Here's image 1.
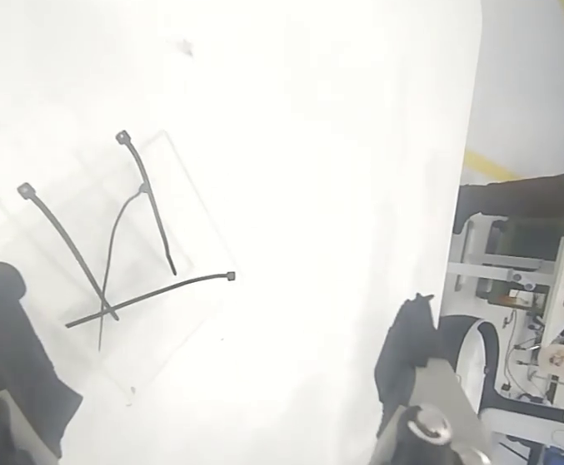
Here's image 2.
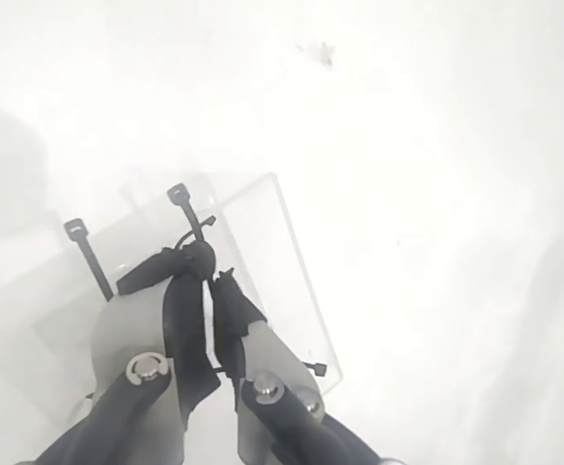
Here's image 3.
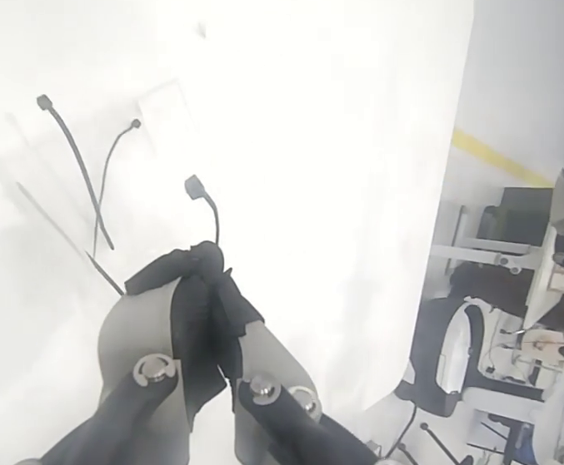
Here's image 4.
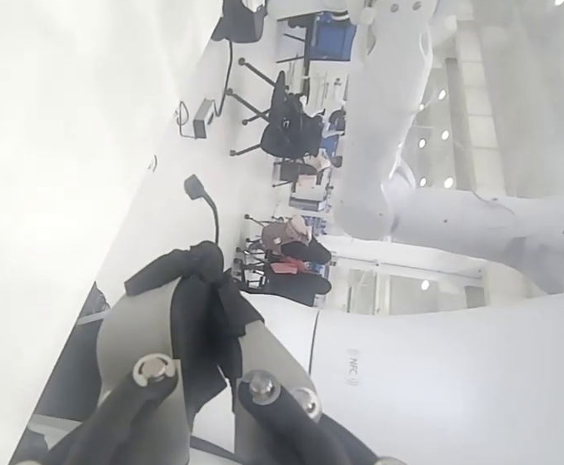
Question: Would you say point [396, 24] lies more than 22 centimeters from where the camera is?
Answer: Yes

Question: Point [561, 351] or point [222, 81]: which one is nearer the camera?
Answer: Point [561, 351]

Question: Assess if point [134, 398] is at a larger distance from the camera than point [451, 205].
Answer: No

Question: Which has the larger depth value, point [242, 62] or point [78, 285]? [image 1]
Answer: Point [242, 62]

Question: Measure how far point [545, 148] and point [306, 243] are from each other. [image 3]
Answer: 456.5 centimeters

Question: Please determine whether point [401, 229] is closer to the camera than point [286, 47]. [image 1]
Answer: No

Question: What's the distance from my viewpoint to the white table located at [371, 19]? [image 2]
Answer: 19.0 centimeters

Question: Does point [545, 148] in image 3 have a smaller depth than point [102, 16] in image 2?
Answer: No

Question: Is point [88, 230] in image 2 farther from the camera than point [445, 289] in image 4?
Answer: No

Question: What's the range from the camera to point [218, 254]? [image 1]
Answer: 25.5 centimeters

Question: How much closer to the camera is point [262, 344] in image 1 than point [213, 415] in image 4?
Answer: 4.9 centimeters

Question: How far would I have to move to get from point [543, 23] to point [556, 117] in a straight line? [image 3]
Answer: 117.6 centimeters

